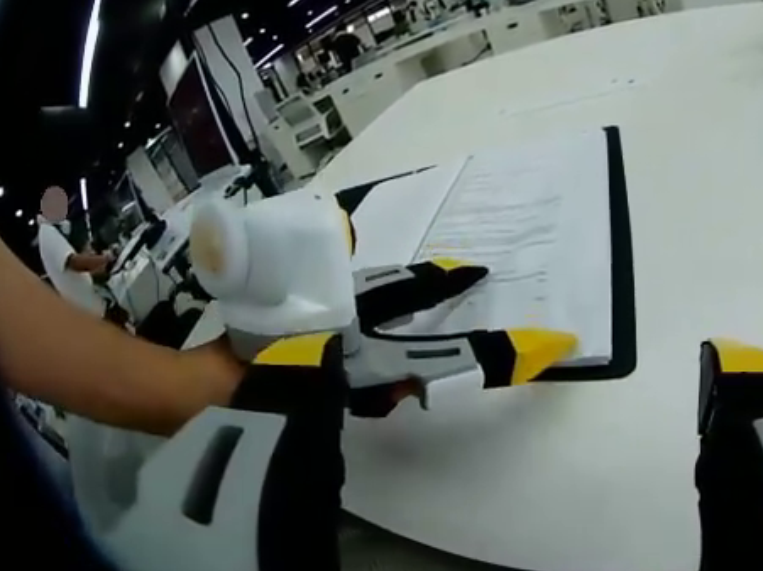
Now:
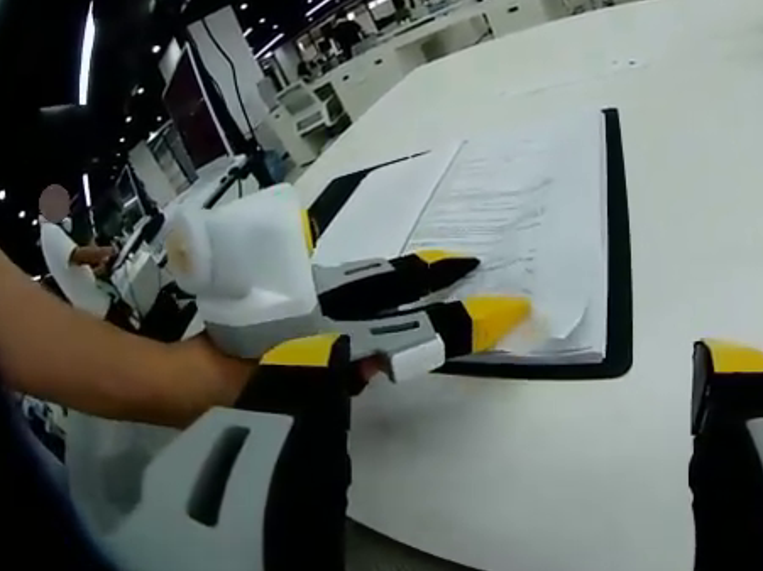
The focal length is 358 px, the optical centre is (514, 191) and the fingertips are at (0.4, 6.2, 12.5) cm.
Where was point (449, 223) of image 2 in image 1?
[457, 235]
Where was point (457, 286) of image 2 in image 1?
[468, 293]
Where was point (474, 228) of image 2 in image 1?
[482, 240]
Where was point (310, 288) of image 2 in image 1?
[350, 297]
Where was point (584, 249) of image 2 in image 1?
[590, 262]
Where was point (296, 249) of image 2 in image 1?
[338, 253]
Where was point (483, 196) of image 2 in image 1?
[490, 209]
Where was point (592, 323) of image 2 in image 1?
[599, 328]
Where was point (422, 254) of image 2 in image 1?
[436, 262]
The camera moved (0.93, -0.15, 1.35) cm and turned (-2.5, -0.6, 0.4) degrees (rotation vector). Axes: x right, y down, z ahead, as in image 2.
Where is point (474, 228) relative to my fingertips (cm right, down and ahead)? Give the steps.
In image 1: (482, 240)
Lens distortion: small
With the camera's turn undone = (482, 240) rotated by (2.5, 0.6, -0.4) degrees = (486, 224)
Disparity in x = 486 - 474 = 12 px
Pixels from centre = 486 - 514 = -28 px
Depth = (focal length * move right - pixels from centre * move ahead) / disparity = (358 * 0.93 - (-28) * 1.35) / 12 = (332.94 - (-37.8)) / 12 = 370.74 / 12 = 30.9 cm
Right of the camera = (x - centre x) * depth / focal length = (474 - 514) * 30.9 / 358 = -3.5 cm
Down from the camera = (y - centre y) * depth / focal length = (228 - 191) * 30.9 / 358 = 3.2 cm
From the fingertips = (right, down, depth) - fingertips = (-3.5, 3.2, 30.9) - (0.4, 6.2, 12.5) = (-3.9, -3.0, 18.4) cm
If I closed now, would that point be between the fingertips? no
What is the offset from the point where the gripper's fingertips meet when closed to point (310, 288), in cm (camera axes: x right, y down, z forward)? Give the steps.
In image 1: (350, 297)
Lens distortion: too large to triangulate
Depth ~ 13.5 cm
Right of the camera ~ -9.0 cm
Down from the camera ~ 4.2 cm
From the fingertips = (right, down, depth) - fingertips = (-9.0, 4.2, 13.5) - (0.4, 6.2, 12.5) = (-9.4, -2.0, 1.0) cm
If I closed now, would that point be between the fingertips? no
